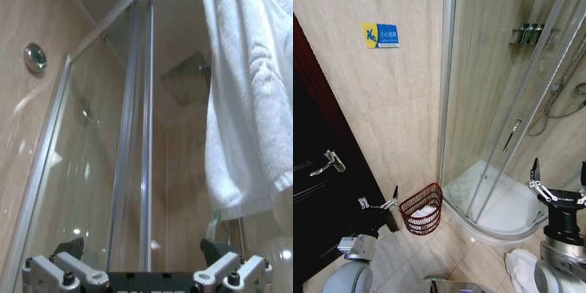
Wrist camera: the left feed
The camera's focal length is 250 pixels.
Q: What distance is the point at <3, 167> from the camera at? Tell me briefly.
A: The point at <3, 167> sits 72.1 cm from the camera.
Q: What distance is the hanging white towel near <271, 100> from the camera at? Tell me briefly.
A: The hanging white towel near <271, 100> sits 40.1 cm from the camera.
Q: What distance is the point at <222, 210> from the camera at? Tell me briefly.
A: The point at <222, 210> sits 48.0 cm from the camera.
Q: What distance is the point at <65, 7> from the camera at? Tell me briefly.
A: The point at <65, 7> sits 117.1 cm from the camera.
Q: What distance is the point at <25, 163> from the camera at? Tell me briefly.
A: The point at <25, 163> sits 78.3 cm from the camera.
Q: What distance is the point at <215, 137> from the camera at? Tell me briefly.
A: The point at <215, 137> sits 56.2 cm from the camera.
